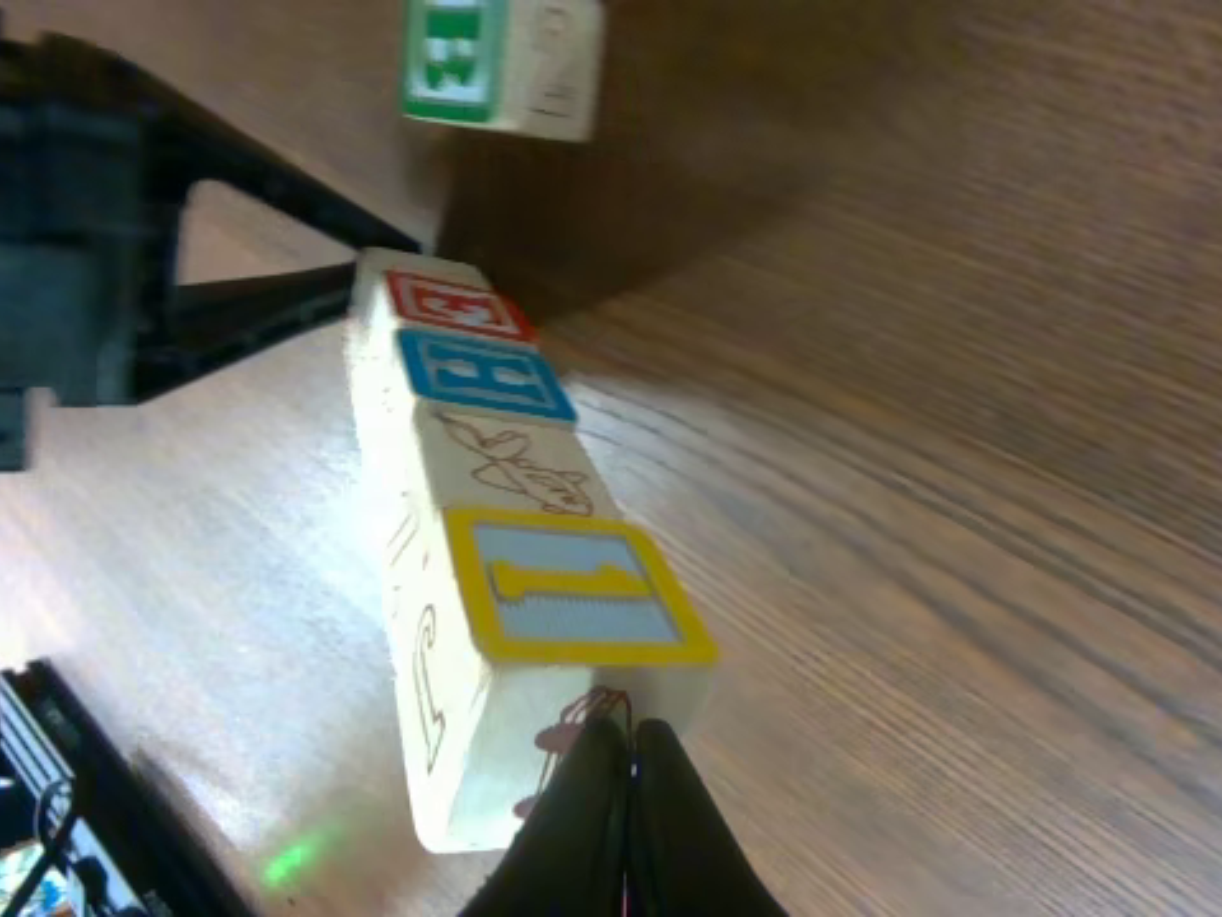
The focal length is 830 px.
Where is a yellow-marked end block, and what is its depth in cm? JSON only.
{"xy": [571, 589], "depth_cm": 10.5}
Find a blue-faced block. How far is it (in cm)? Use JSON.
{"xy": [469, 373], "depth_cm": 15.5}
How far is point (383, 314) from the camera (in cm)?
17.4
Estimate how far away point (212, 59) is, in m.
0.271
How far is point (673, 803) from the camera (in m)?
0.071
